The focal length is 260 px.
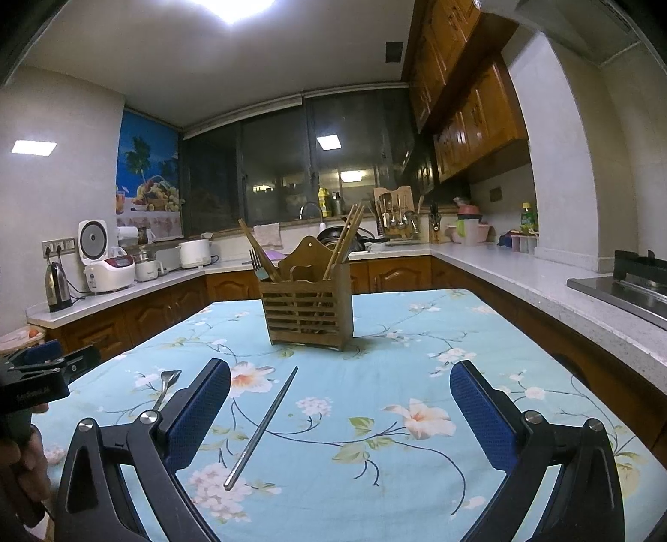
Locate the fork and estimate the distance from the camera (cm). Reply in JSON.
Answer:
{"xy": [168, 383], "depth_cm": 28.5}

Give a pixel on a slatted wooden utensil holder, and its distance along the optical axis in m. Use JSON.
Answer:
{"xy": [308, 310], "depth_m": 0.395}

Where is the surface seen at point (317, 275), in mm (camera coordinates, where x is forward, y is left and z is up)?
(441, 26, -7)

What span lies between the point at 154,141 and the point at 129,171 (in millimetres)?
438

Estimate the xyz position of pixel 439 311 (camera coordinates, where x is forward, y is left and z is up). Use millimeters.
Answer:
(494, -211, -80)

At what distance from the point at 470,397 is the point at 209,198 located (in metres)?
2.490

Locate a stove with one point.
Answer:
[633,286]

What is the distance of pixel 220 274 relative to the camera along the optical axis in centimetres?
155.1

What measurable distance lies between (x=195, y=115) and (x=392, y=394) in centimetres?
268.6

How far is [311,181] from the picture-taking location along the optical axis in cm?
207.1

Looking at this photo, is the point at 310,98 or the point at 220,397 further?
the point at 310,98

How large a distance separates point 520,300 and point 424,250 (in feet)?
2.872

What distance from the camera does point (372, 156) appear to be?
78.26 inches

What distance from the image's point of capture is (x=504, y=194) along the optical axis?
126.1 centimetres

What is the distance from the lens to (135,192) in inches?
61.25

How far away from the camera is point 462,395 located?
3.48 inches

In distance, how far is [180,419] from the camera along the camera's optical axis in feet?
0.205

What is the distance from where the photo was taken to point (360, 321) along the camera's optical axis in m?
0.496

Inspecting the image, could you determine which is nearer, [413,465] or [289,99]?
[413,465]

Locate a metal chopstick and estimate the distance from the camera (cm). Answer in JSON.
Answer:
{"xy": [265, 423], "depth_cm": 22.3}

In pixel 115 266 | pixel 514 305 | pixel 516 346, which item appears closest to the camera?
pixel 516 346
